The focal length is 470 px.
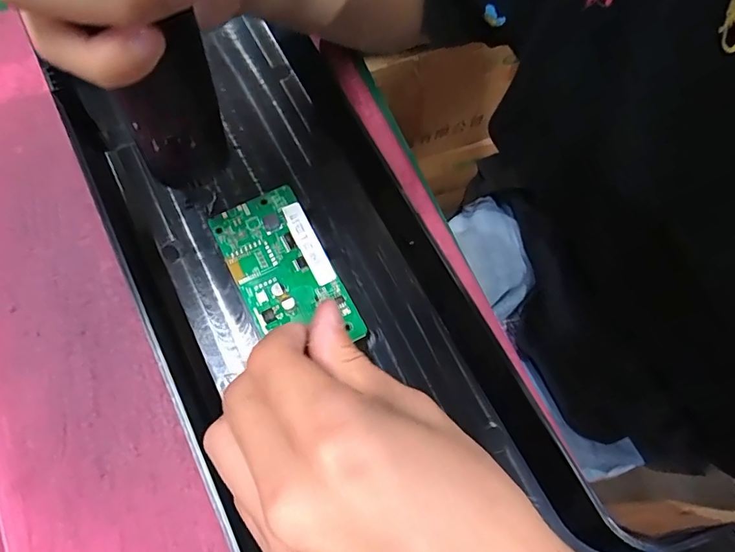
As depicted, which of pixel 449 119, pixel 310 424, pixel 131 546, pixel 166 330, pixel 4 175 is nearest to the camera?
pixel 310 424

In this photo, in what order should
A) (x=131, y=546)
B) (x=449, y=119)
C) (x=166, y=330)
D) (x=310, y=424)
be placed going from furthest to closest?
(x=449, y=119) > (x=166, y=330) > (x=131, y=546) > (x=310, y=424)

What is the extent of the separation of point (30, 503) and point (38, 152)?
189mm

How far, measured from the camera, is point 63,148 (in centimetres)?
27.1

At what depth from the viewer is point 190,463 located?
0.222 m

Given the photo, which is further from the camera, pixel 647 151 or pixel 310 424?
pixel 647 151

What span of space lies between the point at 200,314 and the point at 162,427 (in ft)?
0.189

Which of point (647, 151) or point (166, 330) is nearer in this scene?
point (166, 330)

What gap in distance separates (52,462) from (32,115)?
0.650 ft

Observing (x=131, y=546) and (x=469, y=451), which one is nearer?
(x=469, y=451)

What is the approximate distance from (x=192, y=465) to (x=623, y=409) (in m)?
0.298

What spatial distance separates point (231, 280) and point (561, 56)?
23.6 centimetres

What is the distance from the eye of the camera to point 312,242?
0.247 meters

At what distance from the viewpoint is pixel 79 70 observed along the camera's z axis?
0.443 feet

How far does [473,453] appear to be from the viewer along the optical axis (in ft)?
0.473

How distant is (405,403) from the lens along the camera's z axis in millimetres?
162

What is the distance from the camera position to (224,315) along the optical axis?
24.3 centimetres

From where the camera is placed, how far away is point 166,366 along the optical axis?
23.6 centimetres

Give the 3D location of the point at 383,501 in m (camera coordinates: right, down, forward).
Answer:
(0.004, 0.060, 0.125)

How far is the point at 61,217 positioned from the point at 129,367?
97mm

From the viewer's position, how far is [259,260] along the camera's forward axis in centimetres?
24.4

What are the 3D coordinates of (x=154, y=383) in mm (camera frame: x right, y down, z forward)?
(-105, 53, 233)

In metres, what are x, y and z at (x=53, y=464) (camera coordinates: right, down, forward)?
(-0.148, 0.088, 0.221)
